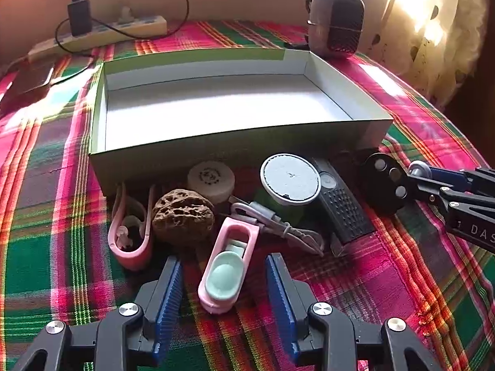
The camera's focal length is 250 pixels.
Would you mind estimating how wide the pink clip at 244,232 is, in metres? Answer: 0.017 metres
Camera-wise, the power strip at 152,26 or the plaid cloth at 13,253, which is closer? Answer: the plaid cloth
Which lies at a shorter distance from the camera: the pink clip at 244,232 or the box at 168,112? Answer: the pink clip
